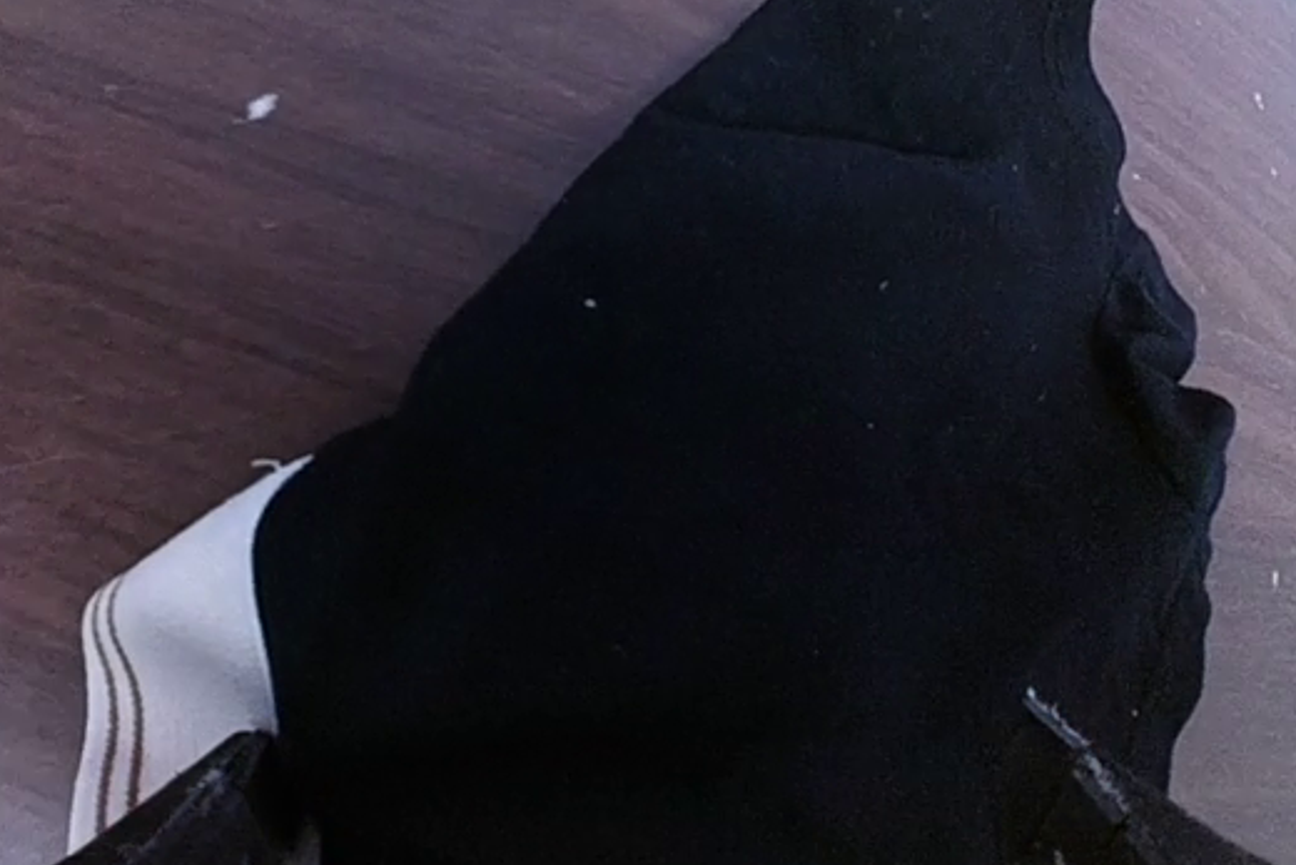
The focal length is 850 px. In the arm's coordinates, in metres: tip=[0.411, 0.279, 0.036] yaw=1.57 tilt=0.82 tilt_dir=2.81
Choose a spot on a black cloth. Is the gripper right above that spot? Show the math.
Black cloth: pixel (813, 449)
Where the gripper would land: (613, 772)
Offset right in the image ≈ 0.035 m
Offset up in the image ≈ 0.048 m
Image right, in the arm's axes = (cos(yaw), sin(yaw)) = (cos(1.57), sin(1.57)) = (0.001, 1.000)
Image up, in the arm's axes = (-sin(yaw), cos(yaw)) = (-1.000, 0.001)
Move = offset right · image right + offset up · image up = 0.035 · (0.001, 1.000) + 0.048 · (-1.000, 0.001) = (-0.048, 0.035) m
Target = tip + move = (0.411, 0.279) + (-0.048, 0.035) = (0.363, 0.314) m
Length of the move = √((-0.048)² + 0.035²) = 0.059 m
Lined up (within 0.02 m)? 0.059 ≥ 0.02, so no
